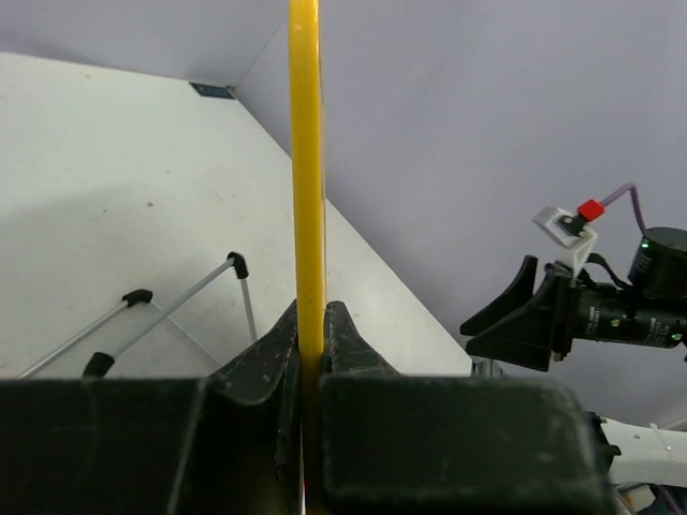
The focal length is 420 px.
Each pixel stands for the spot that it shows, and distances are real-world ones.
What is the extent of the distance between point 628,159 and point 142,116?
72.8 centimetres

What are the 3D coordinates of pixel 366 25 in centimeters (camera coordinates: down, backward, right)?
(-41.5, -73.5, 5.5)

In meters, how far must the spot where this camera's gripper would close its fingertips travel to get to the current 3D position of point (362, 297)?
0.504

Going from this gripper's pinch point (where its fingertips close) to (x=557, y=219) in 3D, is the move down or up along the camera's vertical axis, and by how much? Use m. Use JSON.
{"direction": "up", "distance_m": 0.059}

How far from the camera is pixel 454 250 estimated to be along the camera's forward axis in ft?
2.612

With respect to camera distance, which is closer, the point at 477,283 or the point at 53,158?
the point at 53,158

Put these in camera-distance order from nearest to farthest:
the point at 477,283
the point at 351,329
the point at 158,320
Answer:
the point at 351,329, the point at 158,320, the point at 477,283

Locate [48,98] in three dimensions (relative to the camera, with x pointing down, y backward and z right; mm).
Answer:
(-173, -441, -303)

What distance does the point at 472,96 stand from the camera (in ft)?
2.338

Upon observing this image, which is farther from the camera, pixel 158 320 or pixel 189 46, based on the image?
pixel 189 46

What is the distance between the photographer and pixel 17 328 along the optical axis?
28.1 centimetres

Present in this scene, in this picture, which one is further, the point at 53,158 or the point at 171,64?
the point at 171,64

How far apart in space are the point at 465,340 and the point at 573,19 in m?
0.574

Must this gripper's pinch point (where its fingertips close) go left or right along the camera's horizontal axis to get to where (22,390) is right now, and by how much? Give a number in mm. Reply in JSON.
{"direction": "left", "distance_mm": 20}

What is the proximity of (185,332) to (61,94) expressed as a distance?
1.010 feet

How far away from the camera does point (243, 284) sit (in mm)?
469

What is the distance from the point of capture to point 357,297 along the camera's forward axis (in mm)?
639

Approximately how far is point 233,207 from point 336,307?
0.450 meters

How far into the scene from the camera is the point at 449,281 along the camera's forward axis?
81.6 centimetres

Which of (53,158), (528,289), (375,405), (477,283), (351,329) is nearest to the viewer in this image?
(375,405)

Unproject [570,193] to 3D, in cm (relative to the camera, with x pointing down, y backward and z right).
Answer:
(-11.5, -70.6, 39.7)

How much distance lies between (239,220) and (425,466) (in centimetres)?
53.9

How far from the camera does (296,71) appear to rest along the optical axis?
0.078m

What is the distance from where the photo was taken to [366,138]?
2.592ft

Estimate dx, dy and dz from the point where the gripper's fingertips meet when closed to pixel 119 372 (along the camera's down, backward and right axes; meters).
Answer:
(0.066, -0.162, -0.155)

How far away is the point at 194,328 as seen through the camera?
385 mm

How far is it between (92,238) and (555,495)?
41.3 cm
